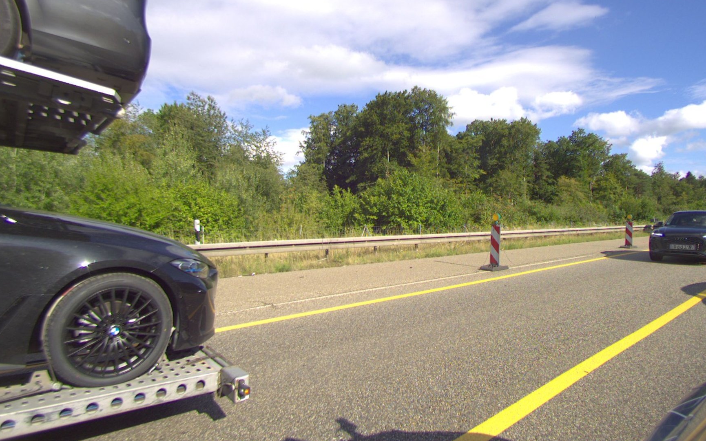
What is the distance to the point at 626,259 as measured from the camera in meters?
13.0

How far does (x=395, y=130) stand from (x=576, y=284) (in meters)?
62.4

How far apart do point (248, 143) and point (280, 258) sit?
44395 mm

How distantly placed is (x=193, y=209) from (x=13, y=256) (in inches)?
632

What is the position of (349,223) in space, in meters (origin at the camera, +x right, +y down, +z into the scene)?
(-0.21, 0.20, 27.28)

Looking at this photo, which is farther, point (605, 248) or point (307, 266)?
point (605, 248)

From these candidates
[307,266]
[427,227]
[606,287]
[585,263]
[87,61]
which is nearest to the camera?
[87,61]

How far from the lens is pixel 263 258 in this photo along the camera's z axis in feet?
34.1

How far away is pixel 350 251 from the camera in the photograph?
12310 mm

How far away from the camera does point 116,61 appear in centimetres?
243

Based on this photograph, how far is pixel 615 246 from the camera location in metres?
17.6

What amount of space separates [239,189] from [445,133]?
176 ft

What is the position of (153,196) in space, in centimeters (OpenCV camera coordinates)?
(-850, -98, 1738)

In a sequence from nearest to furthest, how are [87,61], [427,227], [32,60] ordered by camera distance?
1. [32,60]
2. [87,61]
3. [427,227]

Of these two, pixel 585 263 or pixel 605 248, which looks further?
pixel 605 248

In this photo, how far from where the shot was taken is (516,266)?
37.2 feet

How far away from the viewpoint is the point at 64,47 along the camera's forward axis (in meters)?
2.24

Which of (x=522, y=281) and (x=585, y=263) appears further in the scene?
(x=585, y=263)

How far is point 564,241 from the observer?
20.3 m

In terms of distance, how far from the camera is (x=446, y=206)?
87.2 ft

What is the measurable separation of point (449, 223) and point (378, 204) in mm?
4869

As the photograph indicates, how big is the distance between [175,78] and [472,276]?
8071mm

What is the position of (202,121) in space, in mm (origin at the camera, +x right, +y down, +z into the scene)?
(-17850, -11353, 47945)
